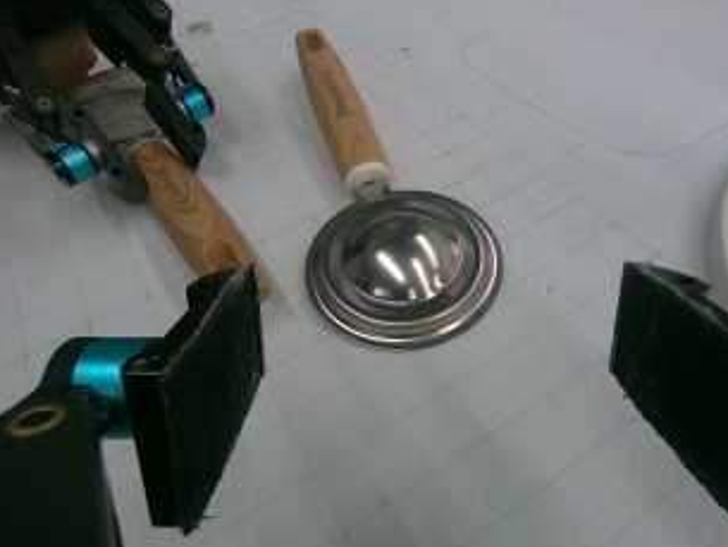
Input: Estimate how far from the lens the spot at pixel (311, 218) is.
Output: Approximately 22.4 centimeters.
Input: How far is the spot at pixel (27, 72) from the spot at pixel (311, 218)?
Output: Just about 12.2 centimeters.
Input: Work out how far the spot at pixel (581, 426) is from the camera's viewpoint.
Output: Roughly 15.0 centimeters from the viewpoint.
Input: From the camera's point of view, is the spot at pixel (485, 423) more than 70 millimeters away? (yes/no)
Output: Yes
